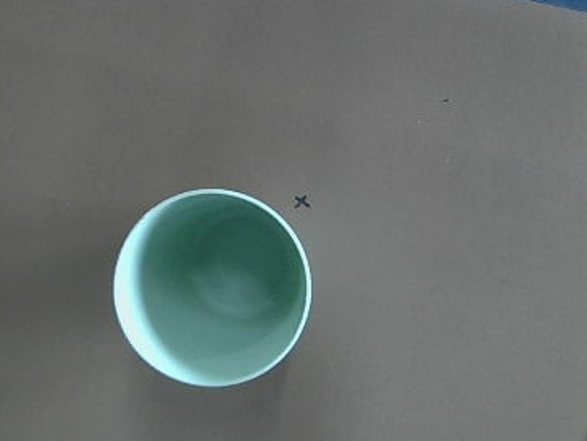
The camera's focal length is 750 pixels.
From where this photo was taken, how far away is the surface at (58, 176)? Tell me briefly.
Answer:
Roughly 37.4 cm from the viewpoint.
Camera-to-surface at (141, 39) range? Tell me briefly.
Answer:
It's roughly 36.6 cm from the lens.
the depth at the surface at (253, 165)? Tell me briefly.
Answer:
It's roughly 36.6 cm from the lens.
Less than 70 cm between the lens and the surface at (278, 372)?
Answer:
yep
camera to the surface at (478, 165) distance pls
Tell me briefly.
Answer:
35.7 cm or so.
